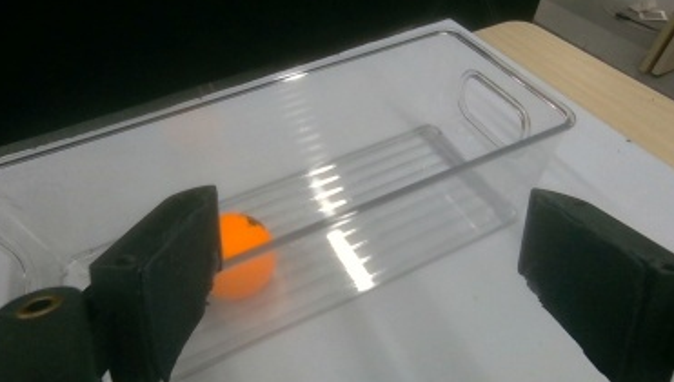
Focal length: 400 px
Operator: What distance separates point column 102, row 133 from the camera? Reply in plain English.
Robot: Point column 102, row 133 has a depth from the camera of 7 inches.
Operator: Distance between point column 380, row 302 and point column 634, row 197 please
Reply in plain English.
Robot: The vector from point column 380, row 302 to point column 634, row 197 has a length of 7 inches.
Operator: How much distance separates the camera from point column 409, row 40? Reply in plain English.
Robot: The estimated depth of point column 409, row 40 from the camera is 9 inches.
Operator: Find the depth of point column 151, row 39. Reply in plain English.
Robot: The estimated depth of point column 151, row 39 from the camera is 42 inches.
